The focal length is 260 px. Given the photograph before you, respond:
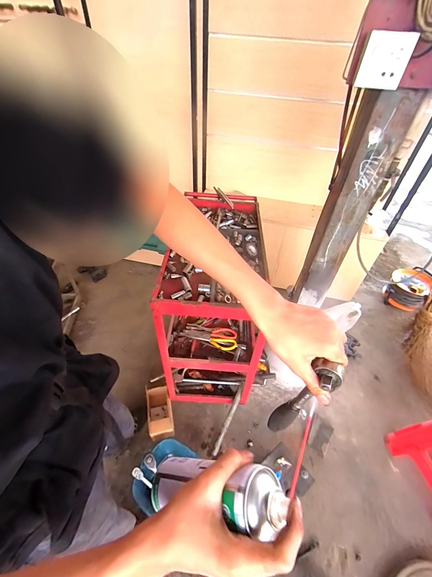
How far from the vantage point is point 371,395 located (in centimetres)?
139.9

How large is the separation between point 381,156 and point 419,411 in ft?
4.30

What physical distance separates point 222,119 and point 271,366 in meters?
1.39

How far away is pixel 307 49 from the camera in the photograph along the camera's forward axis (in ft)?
3.63

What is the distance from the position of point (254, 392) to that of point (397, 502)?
71.2 centimetres

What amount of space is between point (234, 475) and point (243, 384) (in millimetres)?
994

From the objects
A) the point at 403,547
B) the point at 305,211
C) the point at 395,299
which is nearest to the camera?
the point at 403,547

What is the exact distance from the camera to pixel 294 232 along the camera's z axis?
155.8 centimetres

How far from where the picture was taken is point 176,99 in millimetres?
1490

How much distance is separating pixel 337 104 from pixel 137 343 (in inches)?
66.32

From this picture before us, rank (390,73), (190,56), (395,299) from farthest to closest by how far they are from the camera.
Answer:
(395,299) → (190,56) → (390,73)

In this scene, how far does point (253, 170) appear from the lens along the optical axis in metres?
1.64

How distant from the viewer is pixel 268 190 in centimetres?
173.2

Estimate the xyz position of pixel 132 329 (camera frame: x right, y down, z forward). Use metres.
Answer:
(-0.522, 0.252, 1.600)

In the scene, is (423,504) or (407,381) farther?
(407,381)

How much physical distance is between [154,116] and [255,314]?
1.78 meters

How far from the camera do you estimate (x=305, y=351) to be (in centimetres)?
31.4

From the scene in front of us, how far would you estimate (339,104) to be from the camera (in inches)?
51.36

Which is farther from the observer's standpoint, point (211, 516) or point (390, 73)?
point (390, 73)

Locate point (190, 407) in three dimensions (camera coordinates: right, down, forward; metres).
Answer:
(-0.126, 0.598, 1.291)

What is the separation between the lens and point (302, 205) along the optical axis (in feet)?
5.50

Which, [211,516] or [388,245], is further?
[388,245]

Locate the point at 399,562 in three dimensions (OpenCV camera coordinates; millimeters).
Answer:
(680, 1014, 955)
